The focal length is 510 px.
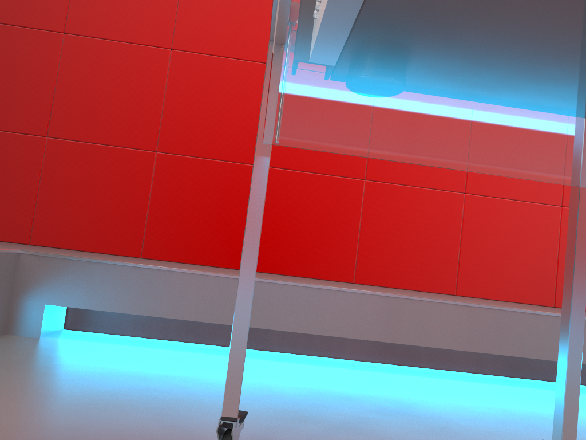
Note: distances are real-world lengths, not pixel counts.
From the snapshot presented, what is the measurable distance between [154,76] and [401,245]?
143 centimetres

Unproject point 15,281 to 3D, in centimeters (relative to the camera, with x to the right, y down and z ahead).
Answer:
(-83, 18, 152)

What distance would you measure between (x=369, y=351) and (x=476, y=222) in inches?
40.8

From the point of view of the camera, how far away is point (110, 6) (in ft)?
7.90

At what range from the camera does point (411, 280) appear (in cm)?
243

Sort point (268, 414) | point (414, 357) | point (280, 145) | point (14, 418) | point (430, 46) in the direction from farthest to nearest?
1. point (414, 357)
2. point (268, 414)
3. point (14, 418)
4. point (280, 145)
5. point (430, 46)

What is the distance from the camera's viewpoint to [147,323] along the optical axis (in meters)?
1.73

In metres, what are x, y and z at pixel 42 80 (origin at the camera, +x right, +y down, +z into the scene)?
(-1.17, -0.65, 2.36)

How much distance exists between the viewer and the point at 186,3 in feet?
8.01

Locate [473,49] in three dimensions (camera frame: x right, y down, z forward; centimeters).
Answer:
(13, -12, 36)

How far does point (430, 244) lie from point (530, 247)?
51 centimetres

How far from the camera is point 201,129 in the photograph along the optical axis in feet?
7.88

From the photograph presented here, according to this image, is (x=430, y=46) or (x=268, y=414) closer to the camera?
(x=430, y=46)

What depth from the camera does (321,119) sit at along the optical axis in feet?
1.89

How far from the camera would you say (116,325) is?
1724mm

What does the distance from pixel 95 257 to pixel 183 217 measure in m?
0.66

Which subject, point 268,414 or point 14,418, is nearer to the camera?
point 14,418

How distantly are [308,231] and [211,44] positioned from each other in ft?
3.30

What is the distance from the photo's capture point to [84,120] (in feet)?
7.74

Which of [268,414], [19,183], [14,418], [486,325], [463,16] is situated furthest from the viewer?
[19,183]

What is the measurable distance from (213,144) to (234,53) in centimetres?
45

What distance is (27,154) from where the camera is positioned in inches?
91.6

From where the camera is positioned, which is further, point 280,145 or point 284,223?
point 284,223
